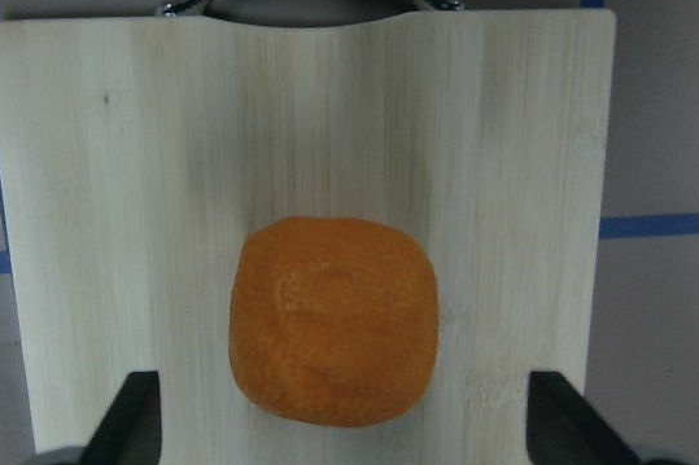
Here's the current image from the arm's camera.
> in gripper frame, up/down to the bamboo cutting board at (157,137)?
(a) down 0.06 m (b) up 0.06 m
b
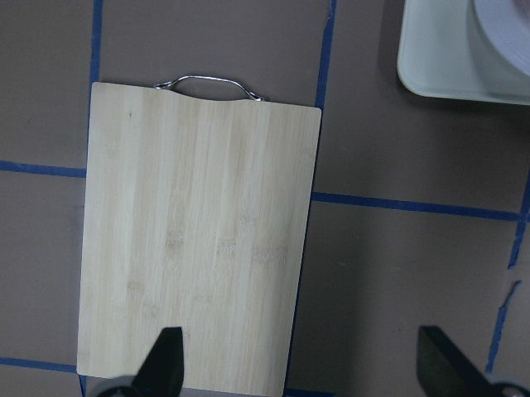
> in gripper frame, up/down to the bamboo cutting board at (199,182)?
(a) up 0.05 m (b) down 0.05 m
a
